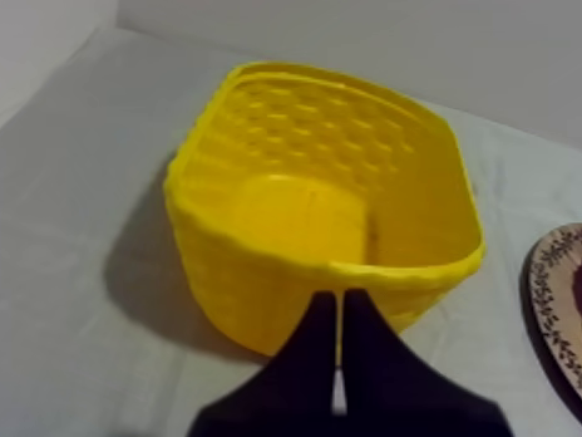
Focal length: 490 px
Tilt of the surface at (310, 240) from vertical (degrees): 89
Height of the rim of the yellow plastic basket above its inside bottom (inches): 4.4
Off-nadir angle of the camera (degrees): 49
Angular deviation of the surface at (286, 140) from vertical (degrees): 7
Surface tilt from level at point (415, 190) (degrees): 77
